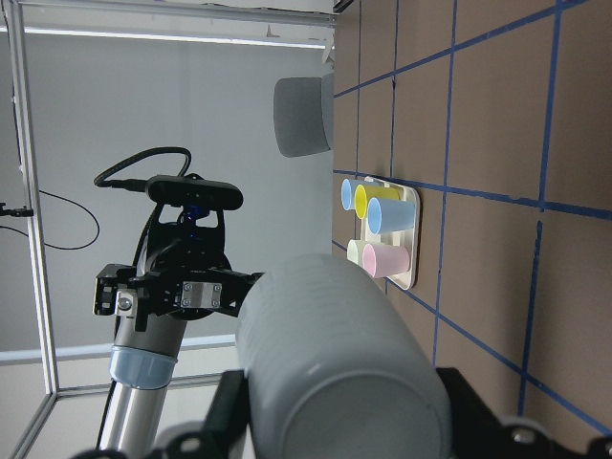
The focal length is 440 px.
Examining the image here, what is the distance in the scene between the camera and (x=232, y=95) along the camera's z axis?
2.238 metres

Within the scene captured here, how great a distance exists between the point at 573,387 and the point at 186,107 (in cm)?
206.8

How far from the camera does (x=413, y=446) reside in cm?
12.2

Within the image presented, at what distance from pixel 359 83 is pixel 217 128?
1188 millimetres

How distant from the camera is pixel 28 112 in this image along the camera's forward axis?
1.209m

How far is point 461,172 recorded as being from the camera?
75.0 cm

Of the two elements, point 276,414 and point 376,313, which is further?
point 376,313

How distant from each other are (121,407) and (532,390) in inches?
20.69

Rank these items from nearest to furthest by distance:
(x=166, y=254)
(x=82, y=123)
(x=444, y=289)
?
(x=166, y=254) < (x=444, y=289) < (x=82, y=123)

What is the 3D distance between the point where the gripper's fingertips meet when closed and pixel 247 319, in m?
0.044

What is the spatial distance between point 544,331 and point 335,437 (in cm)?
54.9

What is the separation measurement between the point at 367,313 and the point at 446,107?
0.721m

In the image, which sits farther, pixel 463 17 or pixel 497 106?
pixel 463 17

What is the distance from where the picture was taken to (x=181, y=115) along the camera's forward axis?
2201mm

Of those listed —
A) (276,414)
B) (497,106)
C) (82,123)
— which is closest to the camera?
(276,414)

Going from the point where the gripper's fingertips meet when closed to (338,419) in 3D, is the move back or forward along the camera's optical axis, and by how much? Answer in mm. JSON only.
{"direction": "back", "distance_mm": 41}

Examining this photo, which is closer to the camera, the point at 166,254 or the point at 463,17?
the point at 166,254

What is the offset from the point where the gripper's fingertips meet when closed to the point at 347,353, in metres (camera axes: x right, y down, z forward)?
(-0.001, -0.024, -0.038)

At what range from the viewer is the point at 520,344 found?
62.1cm

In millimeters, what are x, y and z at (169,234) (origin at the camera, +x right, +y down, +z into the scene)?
(-132, 5, 425)

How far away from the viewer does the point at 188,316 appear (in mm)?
390

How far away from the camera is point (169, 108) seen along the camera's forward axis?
7.187ft

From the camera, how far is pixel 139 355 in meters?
0.504

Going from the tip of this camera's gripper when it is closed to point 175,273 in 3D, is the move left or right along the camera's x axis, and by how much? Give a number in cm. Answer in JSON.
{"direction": "left", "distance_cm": 11.6}

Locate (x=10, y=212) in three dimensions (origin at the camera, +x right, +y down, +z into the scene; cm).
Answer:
(-84.1, -4.8, 125.4)

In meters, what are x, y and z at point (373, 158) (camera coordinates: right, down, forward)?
(0.166, -0.181, 1.128)

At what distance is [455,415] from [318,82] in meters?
2.115
